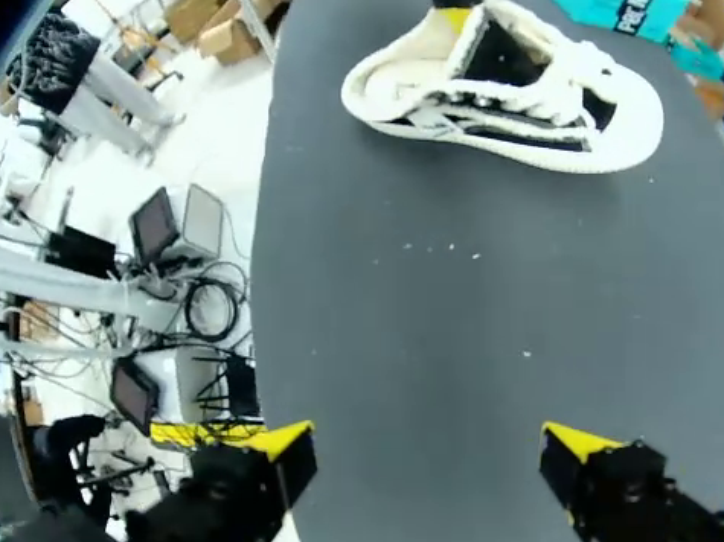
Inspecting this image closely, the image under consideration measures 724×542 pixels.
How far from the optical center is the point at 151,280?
3.125 ft

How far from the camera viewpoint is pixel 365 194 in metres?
0.306

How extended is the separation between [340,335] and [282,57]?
421 millimetres

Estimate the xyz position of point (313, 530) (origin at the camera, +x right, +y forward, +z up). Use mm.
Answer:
(-63, 239, -252)

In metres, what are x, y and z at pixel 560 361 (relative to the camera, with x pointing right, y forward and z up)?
(0.170, 0.231, -0.077)

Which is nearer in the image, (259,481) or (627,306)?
(259,481)

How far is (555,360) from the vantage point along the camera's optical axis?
0.232 metres

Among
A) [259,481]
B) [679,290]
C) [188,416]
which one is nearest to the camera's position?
[259,481]

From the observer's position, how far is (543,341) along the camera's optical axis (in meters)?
0.238

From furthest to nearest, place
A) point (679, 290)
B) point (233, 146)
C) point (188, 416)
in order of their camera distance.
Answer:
point (233, 146) → point (188, 416) → point (679, 290)

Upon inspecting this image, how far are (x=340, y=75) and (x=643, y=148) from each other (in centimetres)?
35.0

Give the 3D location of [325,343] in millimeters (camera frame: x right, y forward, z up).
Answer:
(-34, 280, -64)

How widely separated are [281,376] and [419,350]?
0.132 m

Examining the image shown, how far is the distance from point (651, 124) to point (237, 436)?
4.226 feet

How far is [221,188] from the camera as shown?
4.032 ft

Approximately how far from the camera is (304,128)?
34.7 centimetres

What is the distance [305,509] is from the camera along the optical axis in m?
0.246

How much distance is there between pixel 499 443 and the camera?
0.226 meters

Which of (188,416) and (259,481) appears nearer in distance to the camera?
(259,481)

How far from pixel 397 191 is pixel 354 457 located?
250 millimetres

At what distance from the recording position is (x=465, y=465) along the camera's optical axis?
0.745 feet

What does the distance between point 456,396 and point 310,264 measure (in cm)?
17.8

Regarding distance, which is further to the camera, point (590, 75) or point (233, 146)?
point (233, 146)
